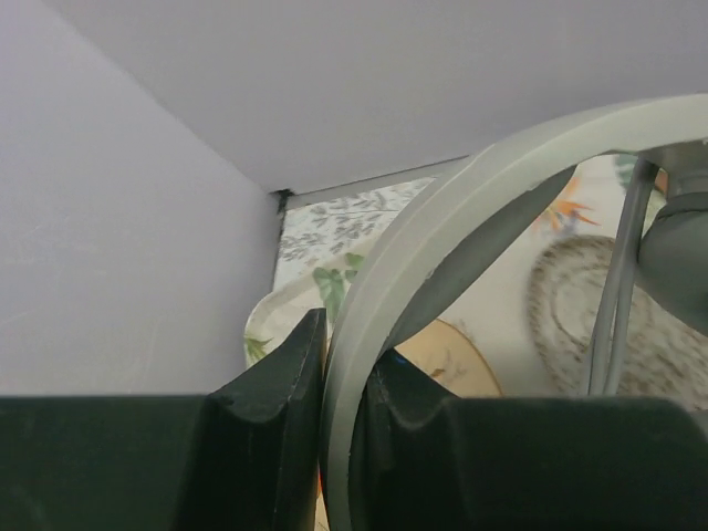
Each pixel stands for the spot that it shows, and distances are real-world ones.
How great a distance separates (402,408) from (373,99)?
1.345ft

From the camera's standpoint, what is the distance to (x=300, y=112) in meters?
0.458

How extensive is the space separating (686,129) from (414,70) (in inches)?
13.57

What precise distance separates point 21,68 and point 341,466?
16.06 inches

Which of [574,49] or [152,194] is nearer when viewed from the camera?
[574,49]

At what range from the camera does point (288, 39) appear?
0.382 m

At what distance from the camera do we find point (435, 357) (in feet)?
1.196

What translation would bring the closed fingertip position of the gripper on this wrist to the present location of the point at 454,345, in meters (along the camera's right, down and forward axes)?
(0.090, 0.044, 0.202)

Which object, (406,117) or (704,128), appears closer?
(704,128)

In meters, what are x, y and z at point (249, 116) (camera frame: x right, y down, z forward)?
(-0.104, -0.166, 0.472)

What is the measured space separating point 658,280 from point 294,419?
121 mm

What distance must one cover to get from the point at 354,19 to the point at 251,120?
166 mm

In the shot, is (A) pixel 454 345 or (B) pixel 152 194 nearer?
(A) pixel 454 345

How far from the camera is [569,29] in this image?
345mm

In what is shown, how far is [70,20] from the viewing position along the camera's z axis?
378mm

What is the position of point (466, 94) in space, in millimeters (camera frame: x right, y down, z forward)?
(116, -167, 413)

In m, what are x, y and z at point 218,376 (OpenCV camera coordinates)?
(-0.139, 0.117, 0.474)

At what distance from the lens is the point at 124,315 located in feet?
1.275

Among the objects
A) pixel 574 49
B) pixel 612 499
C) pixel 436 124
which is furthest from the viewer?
pixel 436 124

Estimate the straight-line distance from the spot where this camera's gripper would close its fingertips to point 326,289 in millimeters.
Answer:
325

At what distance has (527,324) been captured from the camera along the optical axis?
34.7 centimetres

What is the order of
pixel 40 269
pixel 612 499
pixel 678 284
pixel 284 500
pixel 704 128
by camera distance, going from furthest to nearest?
1. pixel 40 269
2. pixel 678 284
3. pixel 704 128
4. pixel 284 500
5. pixel 612 499

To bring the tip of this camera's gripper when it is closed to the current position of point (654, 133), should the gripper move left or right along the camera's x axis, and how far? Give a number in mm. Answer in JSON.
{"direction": "right", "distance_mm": 66}

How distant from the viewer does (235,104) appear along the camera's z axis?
456 millimetres

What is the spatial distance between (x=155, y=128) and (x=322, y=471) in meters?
0.443

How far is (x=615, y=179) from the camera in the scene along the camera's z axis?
0.370 meters

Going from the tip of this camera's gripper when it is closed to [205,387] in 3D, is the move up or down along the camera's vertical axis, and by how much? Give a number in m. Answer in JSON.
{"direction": "down", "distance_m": 0.107}
